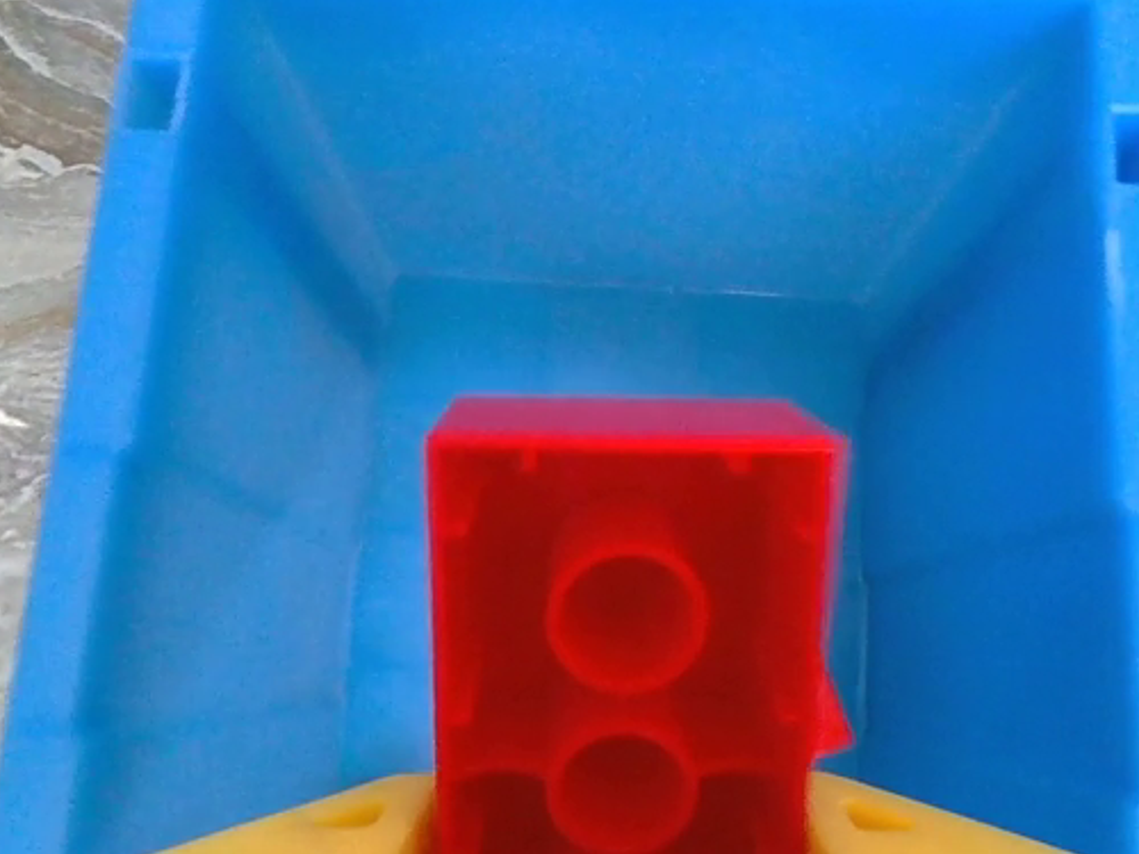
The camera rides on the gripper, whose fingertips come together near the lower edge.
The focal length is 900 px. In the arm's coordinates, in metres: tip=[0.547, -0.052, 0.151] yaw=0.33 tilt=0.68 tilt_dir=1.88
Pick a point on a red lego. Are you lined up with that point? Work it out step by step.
Red lego: pixel (634, 716)
Spot straight below the gripper: (611, 822)
Error right in the picture ~ 0.002 m
Error up in the picture ~ 0.011 m
Picture right, in the arm's axes = (cos(yaw), sin(yaw)) = (cos(0.33), sin(0.33)) = (0.946, 0.324)
Picture up, in the arm's axes = (-sin(yaw), cos(yaw)) = (-0.324, 0.946)
Move = error right * picture right + error up * picture up = 0.002 * (0.946, 0.324) + 0.011 * (-0.324, 0.946) = (-0.002, 0.011) m
Target = tip + move = (0.547, -0.052) + (-0.002, 0.011) = (0.545, -0.041) m
Distance to move = sqrt((-0.002)**2 + 0.011**2) = 0.011 m
Lined up (within 0.02 m)? 0.011 < 0.02, so yes
